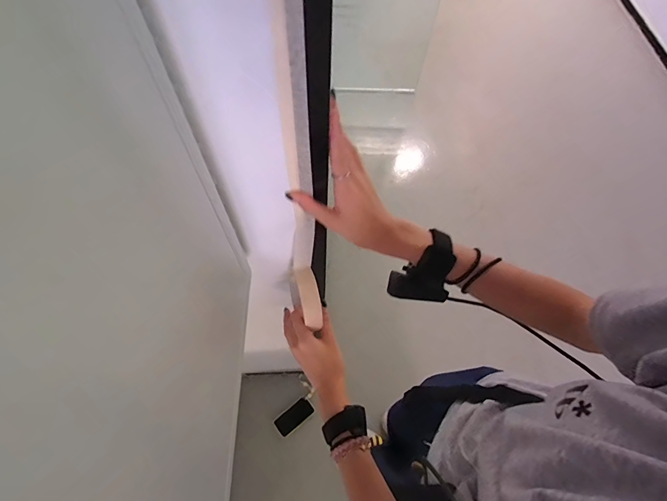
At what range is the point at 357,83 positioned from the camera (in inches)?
94.35

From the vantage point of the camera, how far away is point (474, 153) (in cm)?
186.2

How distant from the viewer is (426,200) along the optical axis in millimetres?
1837

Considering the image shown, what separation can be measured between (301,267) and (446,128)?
80.18 inches

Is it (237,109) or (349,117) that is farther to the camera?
(349,117)

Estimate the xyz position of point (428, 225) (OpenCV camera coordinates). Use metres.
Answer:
(0.503, -0.131, 1.912)

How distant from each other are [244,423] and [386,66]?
2.065 metres

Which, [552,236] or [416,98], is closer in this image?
[552,236]

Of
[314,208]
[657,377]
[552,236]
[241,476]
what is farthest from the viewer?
[552,236]

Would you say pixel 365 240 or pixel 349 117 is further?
pixel 349 117

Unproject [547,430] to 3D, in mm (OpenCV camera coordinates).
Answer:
(171, 144, 289)

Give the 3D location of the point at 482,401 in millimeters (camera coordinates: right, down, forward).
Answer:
(213, 216, 516)

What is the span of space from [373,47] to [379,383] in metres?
1.889

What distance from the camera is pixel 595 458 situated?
9.47 inches

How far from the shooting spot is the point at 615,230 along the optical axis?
1811mm

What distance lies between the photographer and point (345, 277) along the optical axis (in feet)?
4.363

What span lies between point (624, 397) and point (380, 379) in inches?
46.06

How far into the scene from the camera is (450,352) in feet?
4.148

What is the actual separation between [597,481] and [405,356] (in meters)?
1.121

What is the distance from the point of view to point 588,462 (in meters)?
0.245

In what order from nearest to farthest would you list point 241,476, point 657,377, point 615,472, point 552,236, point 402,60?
point 615,472 → point 657,377 → point 241,476 → point 552,236 → point 402,60

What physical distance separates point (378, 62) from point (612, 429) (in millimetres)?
2344

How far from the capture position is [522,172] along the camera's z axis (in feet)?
6.154
